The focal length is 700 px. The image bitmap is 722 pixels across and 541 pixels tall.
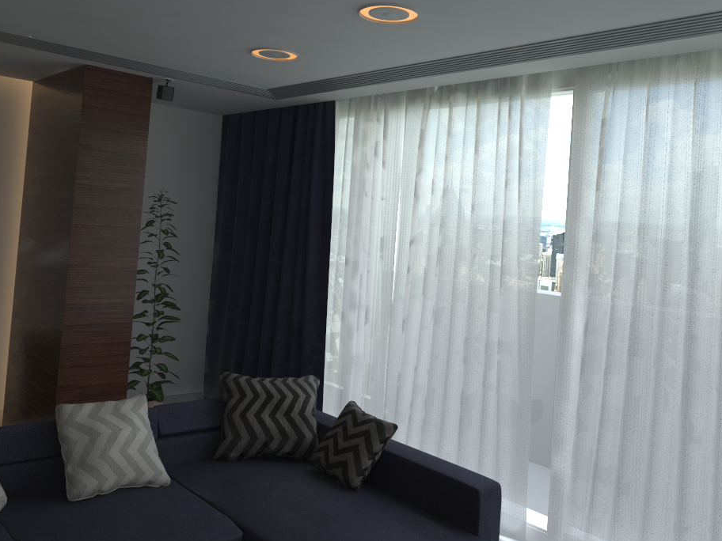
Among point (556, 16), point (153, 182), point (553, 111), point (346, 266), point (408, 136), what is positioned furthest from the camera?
point (153, 182)

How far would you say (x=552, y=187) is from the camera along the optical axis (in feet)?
12.7

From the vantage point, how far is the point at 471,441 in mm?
4186

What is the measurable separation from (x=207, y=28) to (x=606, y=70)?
2.00m

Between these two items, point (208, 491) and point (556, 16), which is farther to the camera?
point (208, 491)

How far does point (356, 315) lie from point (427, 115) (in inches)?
59.1

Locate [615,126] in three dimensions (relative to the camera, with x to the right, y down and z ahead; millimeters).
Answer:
(1260, -714, 3412)

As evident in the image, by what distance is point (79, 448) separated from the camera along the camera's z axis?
3.36 meters

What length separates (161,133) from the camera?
5.77m

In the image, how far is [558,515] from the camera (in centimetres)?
370

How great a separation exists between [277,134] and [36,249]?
77.3 inches

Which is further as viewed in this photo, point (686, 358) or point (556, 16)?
point (686, 358)

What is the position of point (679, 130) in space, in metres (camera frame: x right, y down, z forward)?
(1.48, -0.65, 3.20)

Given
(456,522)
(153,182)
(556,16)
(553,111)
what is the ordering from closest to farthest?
(556,16) < (456,522) < (553,111) < (153,182)

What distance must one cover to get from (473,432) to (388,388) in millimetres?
710

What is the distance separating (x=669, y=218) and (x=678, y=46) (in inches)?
30.7

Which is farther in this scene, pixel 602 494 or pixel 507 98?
pixel 507 98

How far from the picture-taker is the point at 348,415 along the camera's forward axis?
12.9 feet

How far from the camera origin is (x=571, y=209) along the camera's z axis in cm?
362

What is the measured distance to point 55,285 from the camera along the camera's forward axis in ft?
14.8

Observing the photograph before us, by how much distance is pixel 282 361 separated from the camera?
17.8ft

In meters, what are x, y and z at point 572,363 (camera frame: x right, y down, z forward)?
(1.08, 0.47, 3.64)

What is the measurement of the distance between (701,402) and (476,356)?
1295 mm
